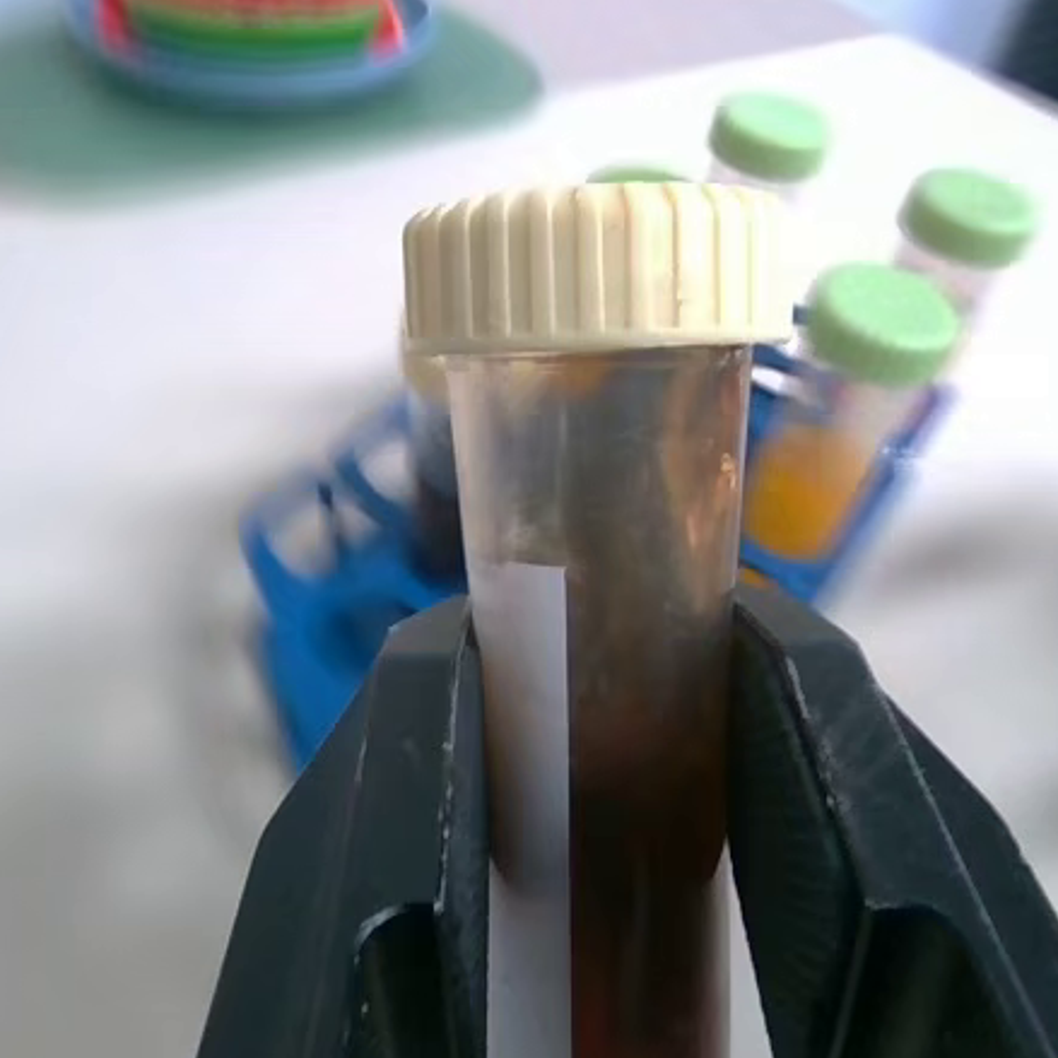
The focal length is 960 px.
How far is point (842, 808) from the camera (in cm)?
6.3
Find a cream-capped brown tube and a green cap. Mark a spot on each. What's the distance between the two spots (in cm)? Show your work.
Cream-capped brown tube: at (591, 314), depth: about 7.2 cm
Green cap: at (967, 215), depth: about 25.3 cm
Difference across the image: about 13.4 cm
Depth difference = 25.3 - 7.2 = 18.1 cm
Straight-line distance = sqrt(difference across the image^2 + depth difference^2) = sqrt(13.4^2 + 18.1^2) = 22.5 cm
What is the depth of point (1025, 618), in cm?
31.4
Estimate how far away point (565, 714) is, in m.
0.081
